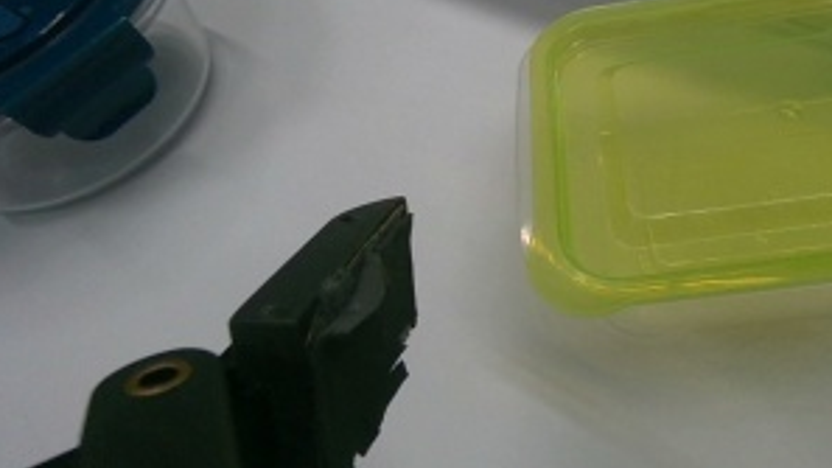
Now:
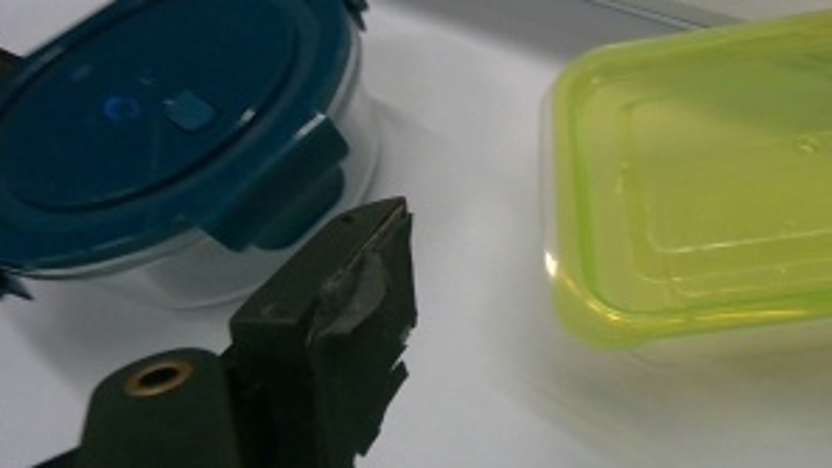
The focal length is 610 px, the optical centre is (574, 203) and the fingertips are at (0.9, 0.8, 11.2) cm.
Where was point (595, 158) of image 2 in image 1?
[574, 125]
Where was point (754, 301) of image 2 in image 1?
[735, 267]
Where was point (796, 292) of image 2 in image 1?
[777, 259]
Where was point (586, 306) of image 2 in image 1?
[562, 274]
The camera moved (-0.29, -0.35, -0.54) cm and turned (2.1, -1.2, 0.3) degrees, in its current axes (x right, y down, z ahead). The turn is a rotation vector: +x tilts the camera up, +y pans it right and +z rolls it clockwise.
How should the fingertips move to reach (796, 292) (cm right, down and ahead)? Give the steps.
In image 1: (777, 259)
Lens distortion: small
With the camera's turn undone = (777, 259) rotated by (-2.1, 1.2, -0.3) degrees = (793, 281)
Parallax in y = 281 - 292 = -11 px
Pixels from centre = 281 - 203 = 78 px
Depth = (focal length * move down - pixels from centre * move ahead) / parallax = (610 * (-0.35) - 78 * (-0.54)) / (-11) = (-213.5 - (-42.12)) / (-11) = -171.38 / (-11) = 15.6 cm
Right of the camera = (x - centre x) * depth / focal length = (796 - 574) * 15.6 / 610 = 5.7 cm
Down from the camera = (y - centre y) * depth / focal length = (292 - 203) * 15.6 / 610 = 2.3 cm
Offset = (right, down, depth) - fingertips = (5.7, 2.3, 15.6) - (0.9, 0.8, 11.2) = (4.8, 1.5, 4.4) cm
Between the fingers? no
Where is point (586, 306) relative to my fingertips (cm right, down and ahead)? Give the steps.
In image 1: (562, 274)
Lens distortion: small
With the camera's turn undone = (562, 274) rotated by (-2.1, 1.2, -0.3) degrees = (575, 297)
Parallax in x = 575 - 586 = -11 px
Pixels from centre = 575 - 574 = 1 px
Depth = (focal length * move right - pixels from centre * move ahead) / parallax = (610 * (-0.29) - 1 * (-0.54)) / (-11) = (-176.9 - (-0.54)) / (-11) = -176.36 / (-11) = 16.0 cm
Right of the camera = (x - centre x) * depth / focal length = (586 - 574) * 16.0 / 610 = 0.3 cm
Down from the camera = (y - centre y) * depth / focal length = (306 - 203) * 16.0 / 610 = 2.7 cm
Offset = (right, down, depth) - fingertips = (0.3, 2.7, 16.0) - (0.9, 0.8, 11.2) = (-0.6, 1.9, 4.8) cm
Between the fingers? no
